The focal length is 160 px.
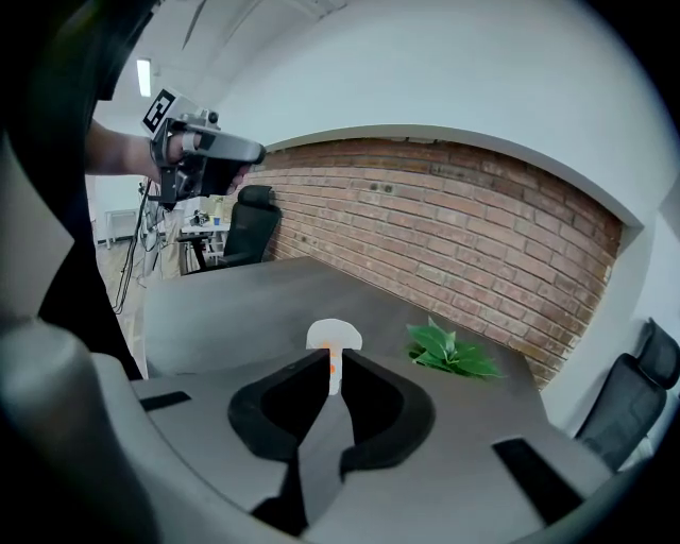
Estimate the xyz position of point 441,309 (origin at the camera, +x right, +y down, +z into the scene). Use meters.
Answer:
(0.419, 0.155, 0.592)

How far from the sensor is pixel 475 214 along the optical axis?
465 millimetres

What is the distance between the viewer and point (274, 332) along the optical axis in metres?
0.36

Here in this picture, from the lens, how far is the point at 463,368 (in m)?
0.19

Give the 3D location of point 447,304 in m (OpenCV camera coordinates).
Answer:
(0.437, 0.130, 0.575)

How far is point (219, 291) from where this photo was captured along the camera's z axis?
44.0cm

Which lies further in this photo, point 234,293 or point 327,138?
point 327,138

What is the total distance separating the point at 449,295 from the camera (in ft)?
1.86

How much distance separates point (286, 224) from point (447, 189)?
0.96 metres

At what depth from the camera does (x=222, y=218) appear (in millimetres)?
1592

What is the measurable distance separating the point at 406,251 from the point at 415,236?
0.07 m

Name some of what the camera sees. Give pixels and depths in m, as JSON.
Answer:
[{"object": "plant", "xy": [449, 350], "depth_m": 0.230}, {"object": "cup", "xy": [334, 336], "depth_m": 0.297}]

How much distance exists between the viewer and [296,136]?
0.70 metres

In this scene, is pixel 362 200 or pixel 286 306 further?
pixel 362 200

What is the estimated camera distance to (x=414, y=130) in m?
0.43

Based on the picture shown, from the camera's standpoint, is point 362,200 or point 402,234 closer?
point 402,234

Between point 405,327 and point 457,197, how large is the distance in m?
0.51

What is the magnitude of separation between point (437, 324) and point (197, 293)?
0.82 m
